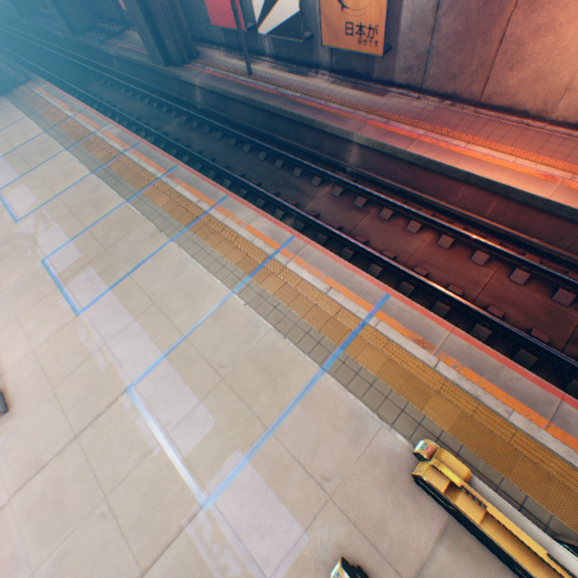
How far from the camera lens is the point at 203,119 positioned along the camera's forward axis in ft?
47.0

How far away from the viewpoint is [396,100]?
10.6 meters

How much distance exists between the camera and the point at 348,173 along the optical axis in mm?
11125

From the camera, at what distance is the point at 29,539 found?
5367 mm

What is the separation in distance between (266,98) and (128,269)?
928cm

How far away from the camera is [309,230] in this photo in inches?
384

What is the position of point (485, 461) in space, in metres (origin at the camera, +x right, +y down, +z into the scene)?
(3.28, 2.87, 4.82)

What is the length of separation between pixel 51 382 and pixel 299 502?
6414 millimetres

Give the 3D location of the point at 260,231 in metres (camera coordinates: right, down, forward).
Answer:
(-0.83, -1.67, 8.42)

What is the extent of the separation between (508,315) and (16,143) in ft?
71.2

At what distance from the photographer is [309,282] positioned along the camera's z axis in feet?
23.7

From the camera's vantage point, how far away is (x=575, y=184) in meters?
7.37

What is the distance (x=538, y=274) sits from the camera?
7.45 meters

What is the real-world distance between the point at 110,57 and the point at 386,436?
91.3ft

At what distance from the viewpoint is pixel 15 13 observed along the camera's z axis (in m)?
29.0

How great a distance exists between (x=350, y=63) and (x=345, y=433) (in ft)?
42.7

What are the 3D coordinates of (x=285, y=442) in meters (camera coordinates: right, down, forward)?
(-0.06, 2.89, 5.46)

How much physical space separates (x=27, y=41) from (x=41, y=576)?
141 feet

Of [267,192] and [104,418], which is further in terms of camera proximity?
[267,192]

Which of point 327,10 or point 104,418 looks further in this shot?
point 327,10

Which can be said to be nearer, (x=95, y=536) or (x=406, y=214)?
(x=95, y=536)

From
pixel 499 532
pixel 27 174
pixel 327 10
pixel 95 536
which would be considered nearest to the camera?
pixel 499 532

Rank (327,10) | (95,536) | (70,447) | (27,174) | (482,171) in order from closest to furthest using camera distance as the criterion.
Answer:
(95,536) → (70,447) → (482,171) → (327,10) → (27,174)
